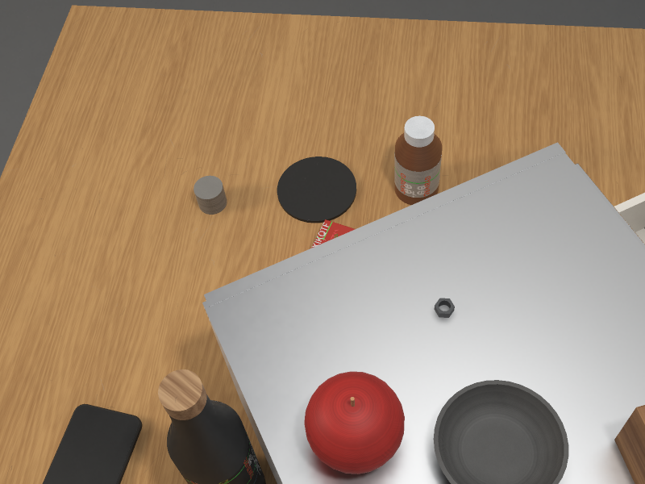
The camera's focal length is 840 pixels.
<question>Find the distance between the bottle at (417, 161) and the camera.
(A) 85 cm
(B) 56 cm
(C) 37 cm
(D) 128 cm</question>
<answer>A</answer>
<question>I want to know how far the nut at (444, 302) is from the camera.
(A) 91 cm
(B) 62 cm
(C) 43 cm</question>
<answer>B</answer>
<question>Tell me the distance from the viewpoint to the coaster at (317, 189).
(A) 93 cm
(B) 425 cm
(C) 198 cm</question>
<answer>A</answer>
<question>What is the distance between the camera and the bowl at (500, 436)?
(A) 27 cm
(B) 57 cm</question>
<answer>B</answer>
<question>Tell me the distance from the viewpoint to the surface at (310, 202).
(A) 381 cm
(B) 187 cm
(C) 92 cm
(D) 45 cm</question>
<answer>C</answer>
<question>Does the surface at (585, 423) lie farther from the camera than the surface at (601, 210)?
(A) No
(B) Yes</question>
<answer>A</answer>
